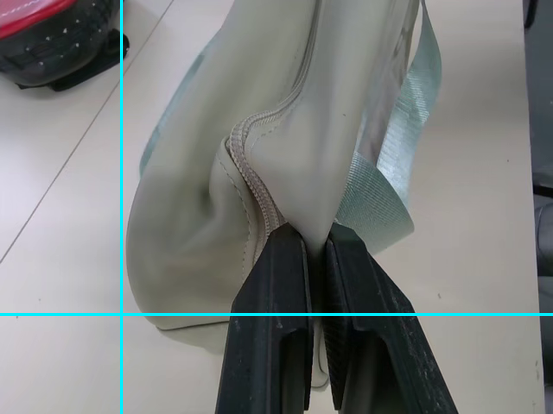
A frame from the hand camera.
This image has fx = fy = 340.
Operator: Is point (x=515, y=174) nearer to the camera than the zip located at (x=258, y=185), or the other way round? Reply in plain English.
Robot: Should be the zip located at (x=258, y=185).
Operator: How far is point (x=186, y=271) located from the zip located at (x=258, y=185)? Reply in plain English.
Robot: Around 1.5in.
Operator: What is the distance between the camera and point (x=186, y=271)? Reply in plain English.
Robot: Around 4.2in.
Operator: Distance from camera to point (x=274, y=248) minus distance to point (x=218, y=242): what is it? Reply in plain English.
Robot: I'd say -1.1in.
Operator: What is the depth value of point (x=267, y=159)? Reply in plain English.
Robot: Around 3.6in.
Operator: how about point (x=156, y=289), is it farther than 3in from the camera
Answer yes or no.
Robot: yes
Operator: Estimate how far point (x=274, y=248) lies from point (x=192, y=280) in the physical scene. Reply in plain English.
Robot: I'd say 1.8in.
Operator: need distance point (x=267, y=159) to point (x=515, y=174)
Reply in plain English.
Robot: Estimated: 9.1in.
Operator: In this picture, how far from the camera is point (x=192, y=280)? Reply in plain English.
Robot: Roughly 4.3in from the viewpoint.
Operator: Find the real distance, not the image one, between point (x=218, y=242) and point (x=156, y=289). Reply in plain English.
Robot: Close to 1.1in.
